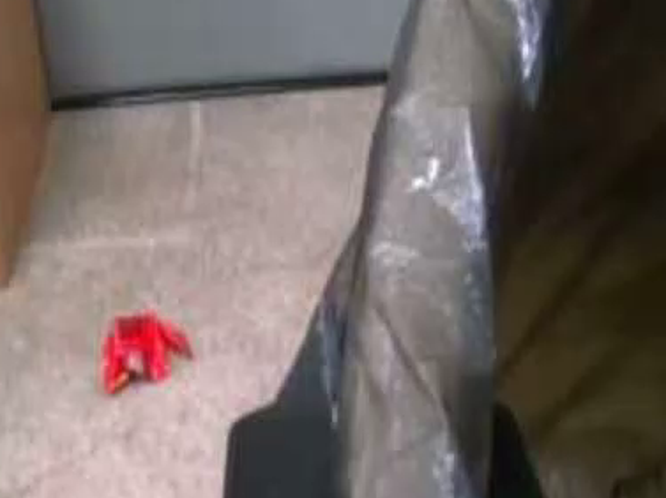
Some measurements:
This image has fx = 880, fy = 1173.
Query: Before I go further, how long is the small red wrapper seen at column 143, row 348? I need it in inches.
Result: About 3.4 inches
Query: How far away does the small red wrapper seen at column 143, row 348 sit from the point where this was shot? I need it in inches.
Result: About 33.0 inches
